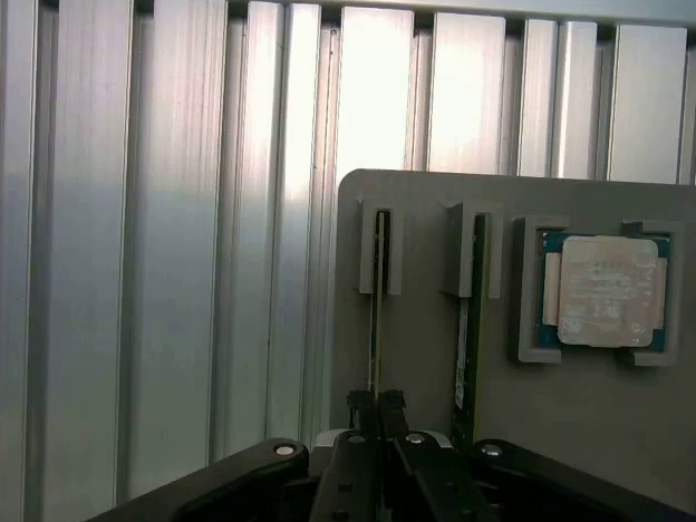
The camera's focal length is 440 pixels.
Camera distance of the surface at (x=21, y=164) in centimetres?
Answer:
It's about 18.6 cm away.
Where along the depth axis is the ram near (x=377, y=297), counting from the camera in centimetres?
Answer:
Close to 16.1 cm.
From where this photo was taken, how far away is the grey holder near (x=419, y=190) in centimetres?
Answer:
I'd estimate 18.2 cm.
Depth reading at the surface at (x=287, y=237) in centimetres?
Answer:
Somewhere near 18.9 cm.
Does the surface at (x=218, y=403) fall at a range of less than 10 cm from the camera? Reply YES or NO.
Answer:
NO
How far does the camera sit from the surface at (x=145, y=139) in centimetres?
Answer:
It's 18.8 cm away.
